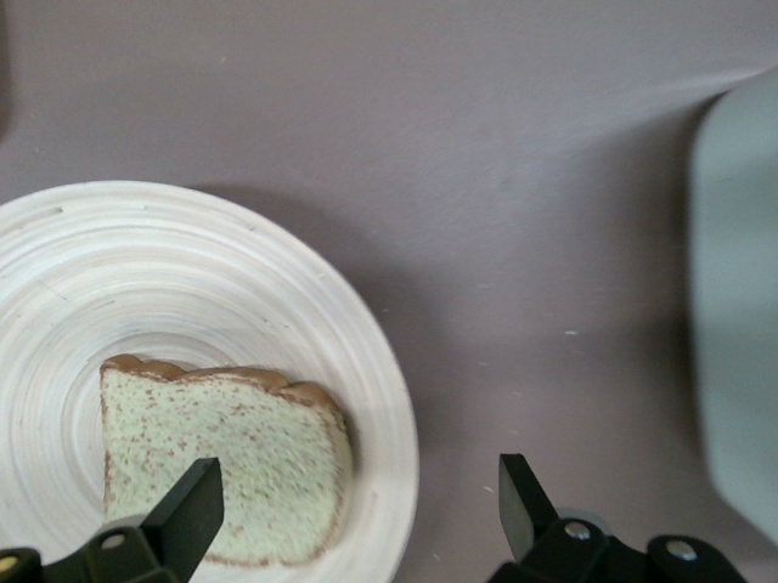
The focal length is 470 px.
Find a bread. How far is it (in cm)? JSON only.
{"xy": [274, 431], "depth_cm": 25.4}
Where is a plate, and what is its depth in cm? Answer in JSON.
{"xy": [147, 270], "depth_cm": 25.7}
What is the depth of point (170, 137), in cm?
27.6
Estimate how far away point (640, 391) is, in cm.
27.8
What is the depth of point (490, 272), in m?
0.275
